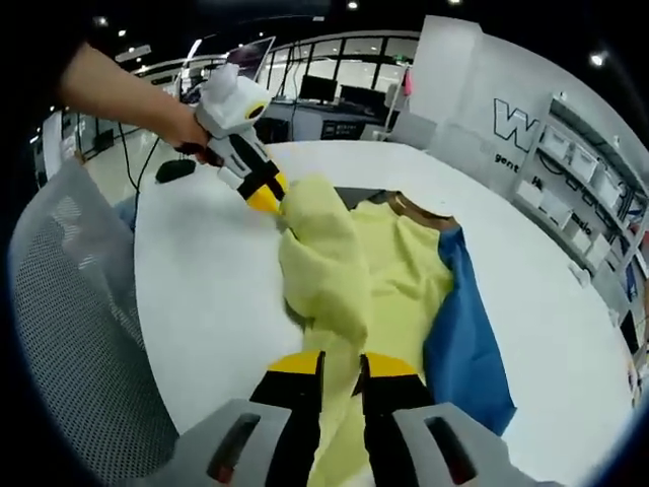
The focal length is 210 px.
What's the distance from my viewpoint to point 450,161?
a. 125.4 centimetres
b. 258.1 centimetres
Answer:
a. 125.4 centimetres
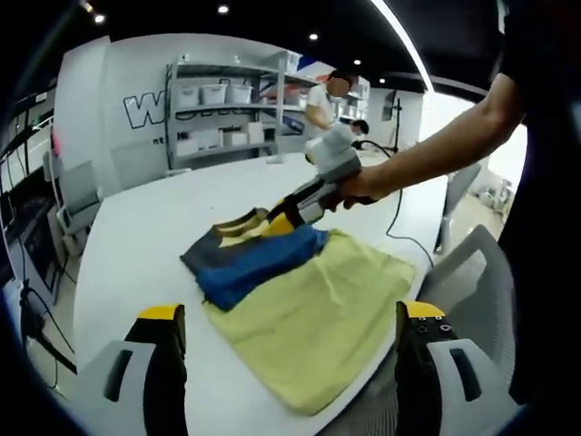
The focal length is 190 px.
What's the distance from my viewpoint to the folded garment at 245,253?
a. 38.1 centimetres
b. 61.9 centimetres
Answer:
a. 38.1 centimetres
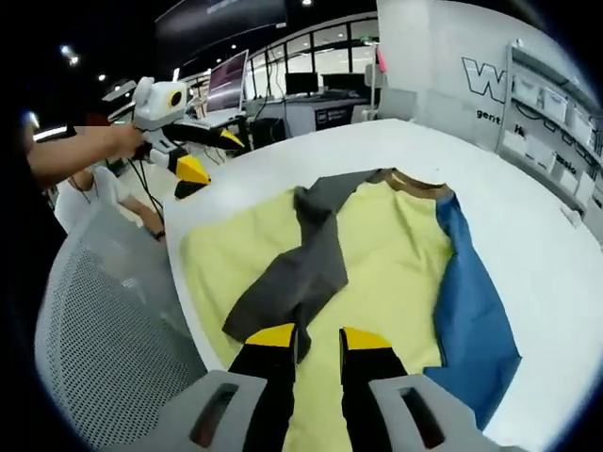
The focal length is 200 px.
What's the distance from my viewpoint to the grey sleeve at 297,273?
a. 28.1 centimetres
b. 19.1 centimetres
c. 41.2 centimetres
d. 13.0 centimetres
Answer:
b. 19.1 centimetres
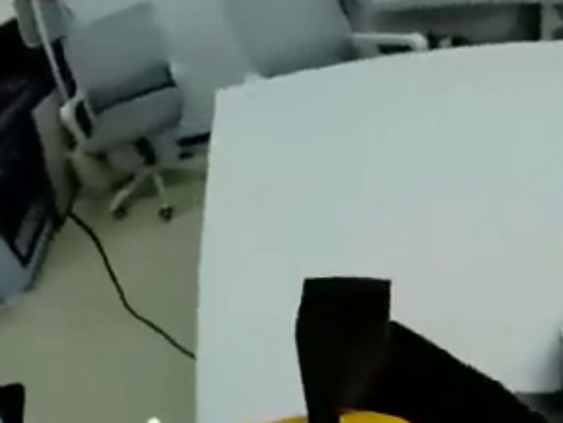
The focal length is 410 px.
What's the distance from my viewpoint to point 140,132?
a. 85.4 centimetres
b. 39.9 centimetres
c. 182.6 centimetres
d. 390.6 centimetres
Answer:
c. 182.6 centimetres
